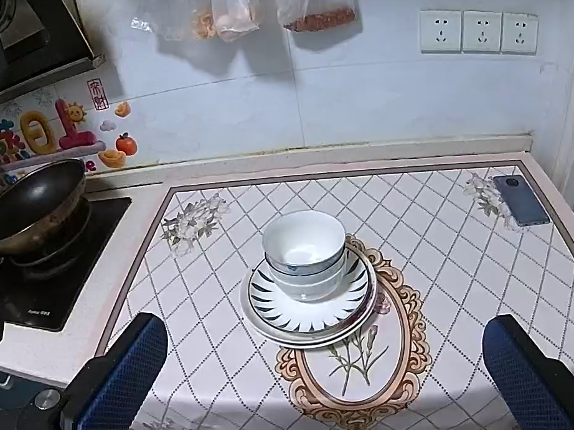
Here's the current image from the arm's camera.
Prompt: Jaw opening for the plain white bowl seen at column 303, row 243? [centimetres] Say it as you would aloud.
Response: eleven centimetres

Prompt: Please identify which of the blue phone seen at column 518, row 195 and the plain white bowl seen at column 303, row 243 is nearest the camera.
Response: the plain white bowl

